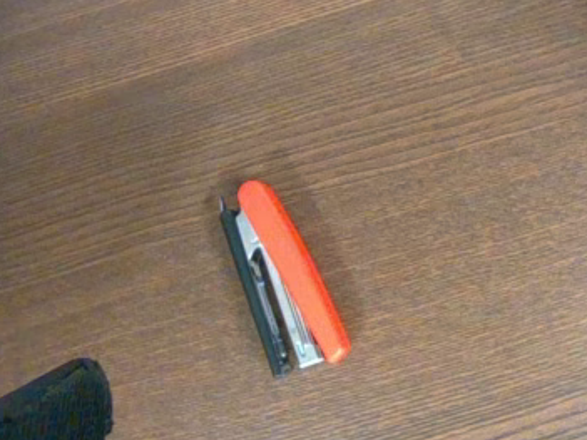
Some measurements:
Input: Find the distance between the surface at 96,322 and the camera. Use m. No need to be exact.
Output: Approximately 0.34m.
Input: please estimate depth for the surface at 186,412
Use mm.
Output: Approximately 315mm.
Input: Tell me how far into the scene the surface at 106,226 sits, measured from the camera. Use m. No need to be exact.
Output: Approximately 0.35m.
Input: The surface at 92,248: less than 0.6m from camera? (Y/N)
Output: Y.
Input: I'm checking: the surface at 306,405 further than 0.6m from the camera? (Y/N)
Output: N.
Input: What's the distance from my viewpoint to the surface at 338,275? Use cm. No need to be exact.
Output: Approximately 30cm.
